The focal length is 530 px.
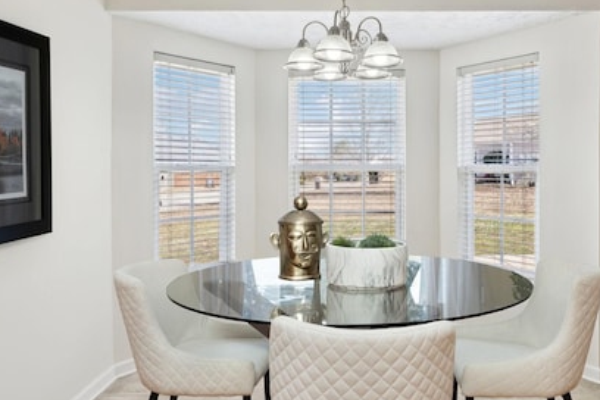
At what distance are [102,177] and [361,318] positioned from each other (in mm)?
1976

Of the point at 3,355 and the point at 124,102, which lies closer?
the point at 3,355

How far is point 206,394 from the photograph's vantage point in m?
1.94

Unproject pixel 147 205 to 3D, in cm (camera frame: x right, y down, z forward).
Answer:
(-93, 3, 335)

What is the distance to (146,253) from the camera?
3359 mm

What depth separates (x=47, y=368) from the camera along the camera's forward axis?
257 centimetres

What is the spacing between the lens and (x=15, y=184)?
2.28 meters

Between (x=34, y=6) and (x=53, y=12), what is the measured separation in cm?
15

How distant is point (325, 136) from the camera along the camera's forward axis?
13.1ft

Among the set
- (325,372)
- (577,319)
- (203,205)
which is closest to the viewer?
(325,372)

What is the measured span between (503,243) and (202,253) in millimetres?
2087

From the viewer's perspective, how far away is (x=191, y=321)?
2417 millimetres

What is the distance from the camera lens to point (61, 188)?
8.71 ft

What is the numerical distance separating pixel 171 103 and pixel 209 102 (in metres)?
0.31

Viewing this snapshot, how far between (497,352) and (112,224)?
2211mm

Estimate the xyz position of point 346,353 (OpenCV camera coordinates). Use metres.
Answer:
(0.12, 0.38, 1.32)

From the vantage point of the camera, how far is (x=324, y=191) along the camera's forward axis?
4.05 metres

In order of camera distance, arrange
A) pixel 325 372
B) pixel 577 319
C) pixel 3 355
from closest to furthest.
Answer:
pixel 325 372 → pixel 577 319 → pixel 3 355

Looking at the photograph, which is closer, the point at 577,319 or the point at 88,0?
the point at 577,319

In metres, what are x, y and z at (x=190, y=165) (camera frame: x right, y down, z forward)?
(-0.73, -0.24, 3.61)

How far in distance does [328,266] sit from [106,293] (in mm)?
1628

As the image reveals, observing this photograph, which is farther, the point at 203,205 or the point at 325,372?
the point at 203,205

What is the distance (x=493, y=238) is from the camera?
3631 mm
